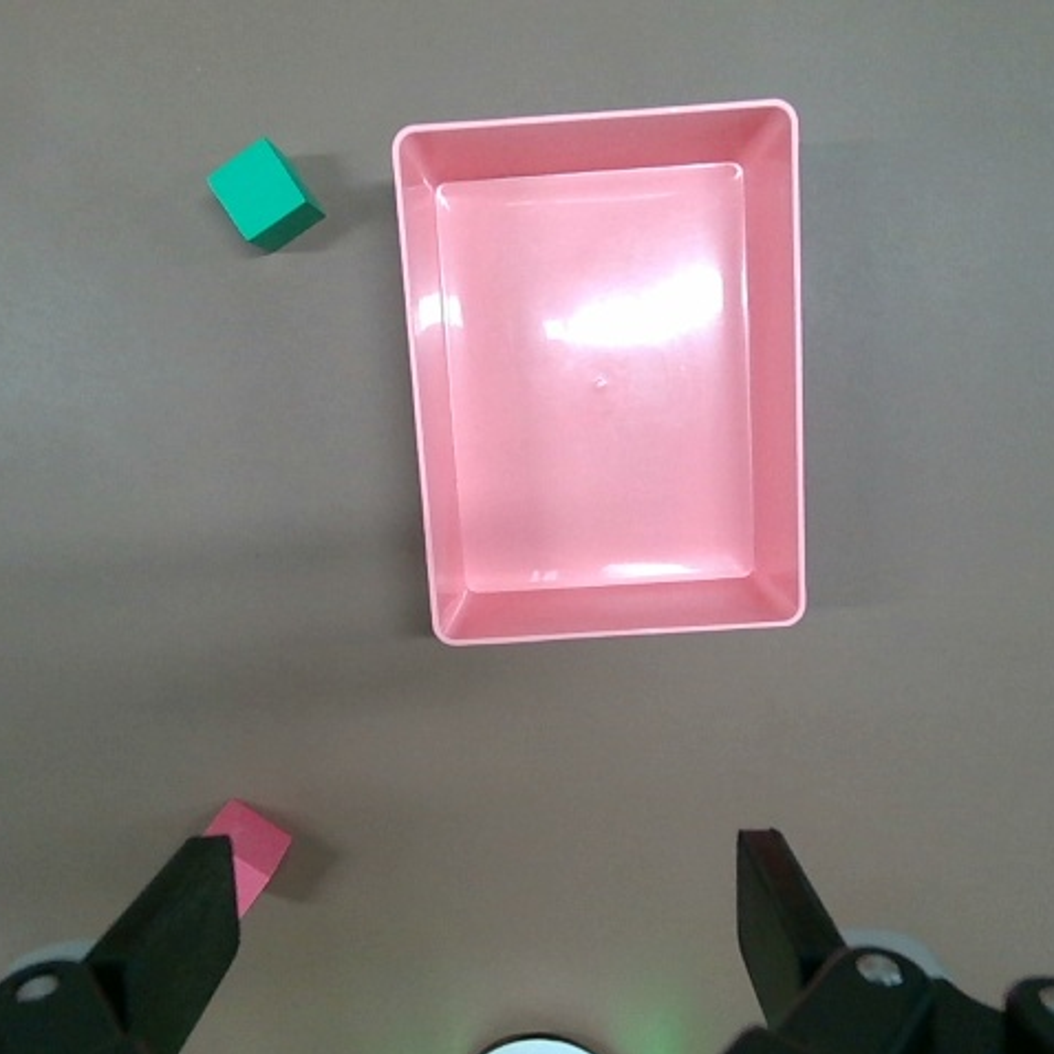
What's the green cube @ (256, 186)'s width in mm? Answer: 51 mm
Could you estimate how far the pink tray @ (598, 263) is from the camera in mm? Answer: 606 mm
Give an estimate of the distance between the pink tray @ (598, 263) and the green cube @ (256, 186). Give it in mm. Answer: 235 mm
